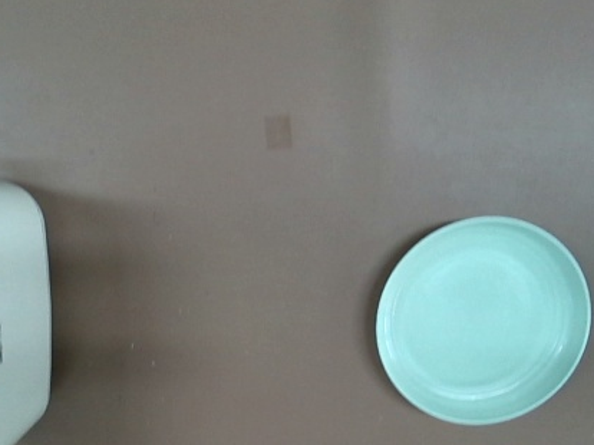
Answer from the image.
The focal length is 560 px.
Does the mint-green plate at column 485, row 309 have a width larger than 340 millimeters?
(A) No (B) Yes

A

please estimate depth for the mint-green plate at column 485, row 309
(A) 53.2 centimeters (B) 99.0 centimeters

A

